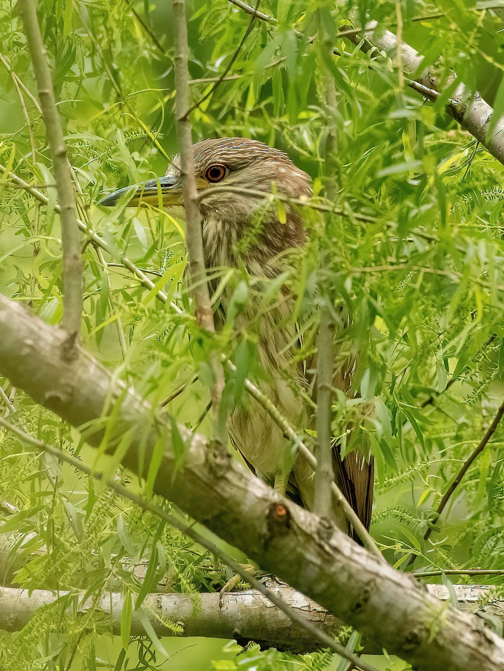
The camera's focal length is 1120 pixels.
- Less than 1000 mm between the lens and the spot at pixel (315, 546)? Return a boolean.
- True
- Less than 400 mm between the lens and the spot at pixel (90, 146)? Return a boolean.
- False
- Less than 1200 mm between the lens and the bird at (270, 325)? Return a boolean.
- True
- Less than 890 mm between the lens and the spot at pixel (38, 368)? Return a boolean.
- True
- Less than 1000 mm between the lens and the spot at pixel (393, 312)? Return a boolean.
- True
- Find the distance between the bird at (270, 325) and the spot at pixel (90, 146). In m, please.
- I get 0.236 m.
